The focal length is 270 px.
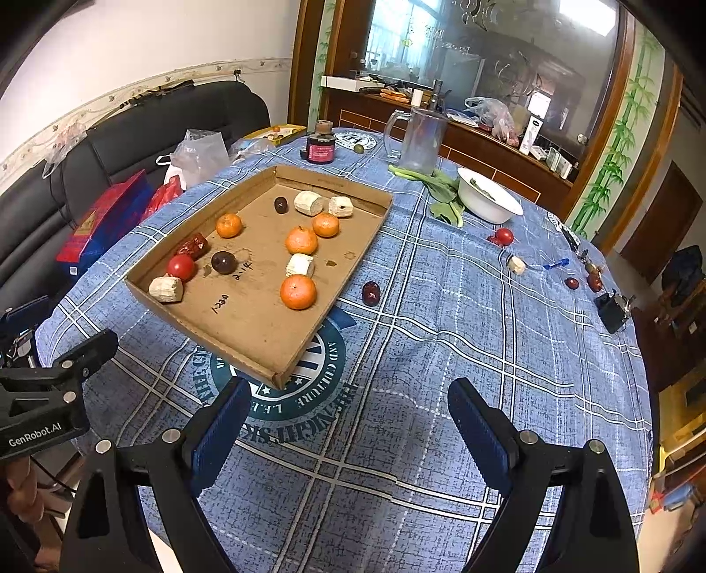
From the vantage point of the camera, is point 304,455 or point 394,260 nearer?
point 304,455

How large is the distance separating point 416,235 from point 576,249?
469 millimetres

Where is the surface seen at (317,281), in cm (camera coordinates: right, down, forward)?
(-3.4, -2.4, 28.6)

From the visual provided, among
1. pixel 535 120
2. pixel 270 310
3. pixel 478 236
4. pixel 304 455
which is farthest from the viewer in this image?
pixel 535 120

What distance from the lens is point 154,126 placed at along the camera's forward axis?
2.315 feet

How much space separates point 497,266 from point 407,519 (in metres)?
0.36

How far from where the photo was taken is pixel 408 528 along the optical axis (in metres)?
0.15

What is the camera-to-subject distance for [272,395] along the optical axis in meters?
0.21

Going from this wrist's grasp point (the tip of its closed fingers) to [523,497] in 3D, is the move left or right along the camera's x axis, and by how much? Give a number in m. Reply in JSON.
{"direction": "right", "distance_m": 0.042}

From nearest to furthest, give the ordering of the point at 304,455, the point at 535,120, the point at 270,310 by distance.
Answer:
the point at 304,455, the point at 270,310, the point at 535,120

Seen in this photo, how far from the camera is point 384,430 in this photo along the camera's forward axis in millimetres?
196

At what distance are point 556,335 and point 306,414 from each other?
341mm

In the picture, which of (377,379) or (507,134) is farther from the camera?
(507,134)

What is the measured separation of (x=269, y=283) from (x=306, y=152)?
0.35m

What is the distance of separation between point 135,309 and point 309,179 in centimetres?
31.0

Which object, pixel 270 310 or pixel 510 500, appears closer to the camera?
pixel 510 500

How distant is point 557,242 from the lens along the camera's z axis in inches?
18.72

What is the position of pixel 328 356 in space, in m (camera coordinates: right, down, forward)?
(-0.018, 0.046, 0.232)

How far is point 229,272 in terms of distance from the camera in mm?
275

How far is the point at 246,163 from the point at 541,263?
1.910 feet

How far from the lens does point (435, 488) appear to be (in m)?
0.17

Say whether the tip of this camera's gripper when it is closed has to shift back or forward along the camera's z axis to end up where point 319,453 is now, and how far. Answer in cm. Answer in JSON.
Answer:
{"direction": "forward", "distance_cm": 5.1}

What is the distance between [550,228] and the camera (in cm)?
50.9

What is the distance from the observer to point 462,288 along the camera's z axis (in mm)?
316

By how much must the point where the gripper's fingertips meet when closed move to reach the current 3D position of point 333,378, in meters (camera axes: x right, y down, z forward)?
(-0.014, 0.026, 0.091)

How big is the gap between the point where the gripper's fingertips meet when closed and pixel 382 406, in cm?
9.7

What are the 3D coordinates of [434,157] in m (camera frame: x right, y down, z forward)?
(0.177, -0.304, 0.481)
